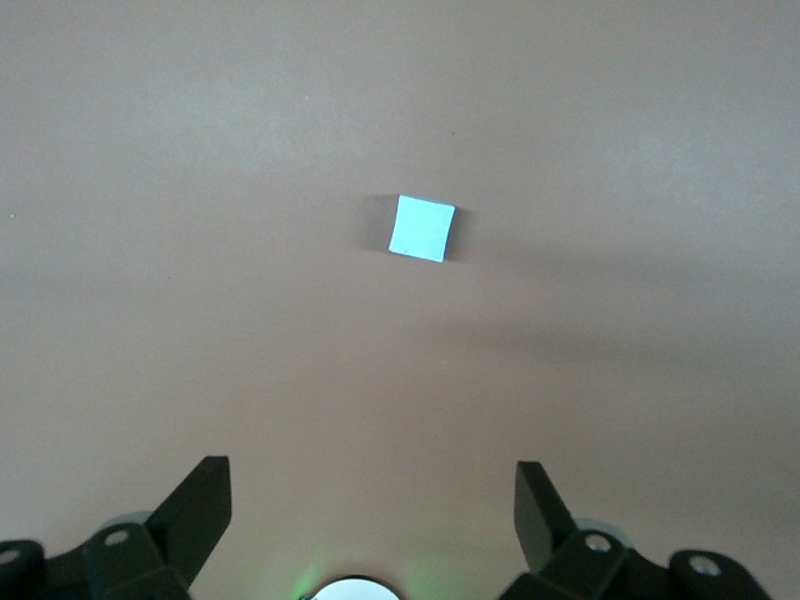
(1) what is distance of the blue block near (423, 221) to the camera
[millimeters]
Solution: around 505 millimeters
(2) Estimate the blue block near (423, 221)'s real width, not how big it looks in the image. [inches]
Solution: around 2.2 inches
